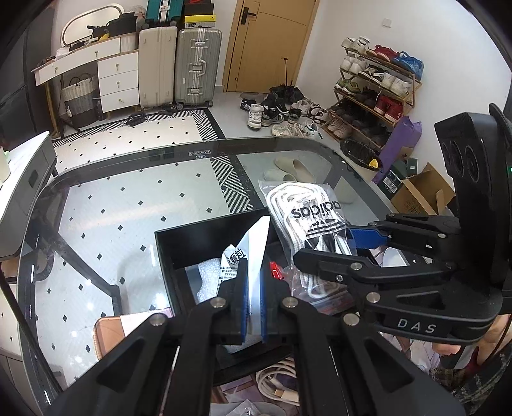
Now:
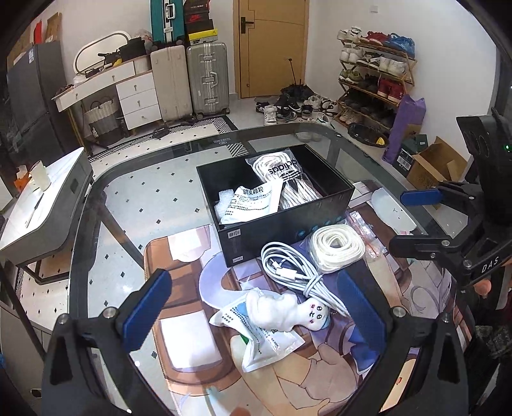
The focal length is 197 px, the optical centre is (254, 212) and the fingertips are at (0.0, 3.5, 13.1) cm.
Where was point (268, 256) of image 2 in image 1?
[265, 375]
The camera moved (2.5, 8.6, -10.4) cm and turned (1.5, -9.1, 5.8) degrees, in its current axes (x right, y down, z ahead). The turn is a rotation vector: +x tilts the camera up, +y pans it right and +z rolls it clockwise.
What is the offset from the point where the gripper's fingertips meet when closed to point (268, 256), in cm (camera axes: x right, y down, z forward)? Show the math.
In image 1: (265, 375)
Lens distortion: too large to triangulate
Depth by eye ~ 21.8 cm
Right of the camera = (x - centre x) * depth / focal length = (268 - 254) * 21.8 / 197 = 1.5 cm
Down from the camera = (y - centre y) * depth / focal length = (256 - 212) * 21.8 / 197 = 4.9 cm
Offset = (right, down, depth) - fingertips = (1.5, 4.9, 21.8) - (0.0, 3.5, 13.1) = (1.5, 1.4, 8.7) cm
Would the fingertips close on that exact spot? no
